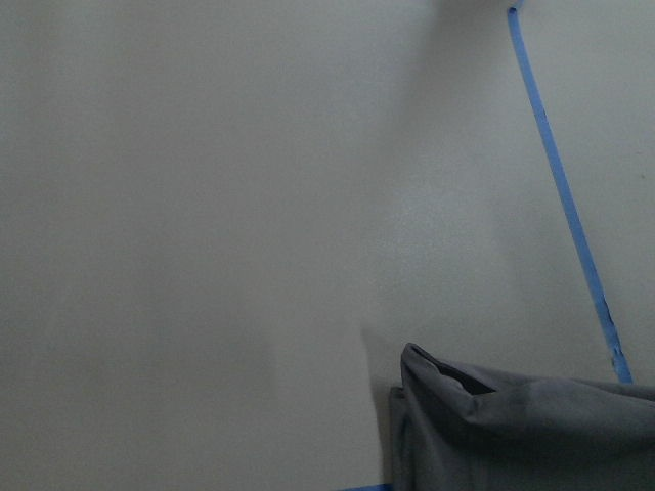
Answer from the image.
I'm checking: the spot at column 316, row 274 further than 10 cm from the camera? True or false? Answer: true
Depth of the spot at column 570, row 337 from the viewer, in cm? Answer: about 30.2 cm
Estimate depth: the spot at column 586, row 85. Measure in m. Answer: about 0.388 m
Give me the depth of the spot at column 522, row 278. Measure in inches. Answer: about 12.3 in
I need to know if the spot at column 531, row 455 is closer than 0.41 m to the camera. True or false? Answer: true
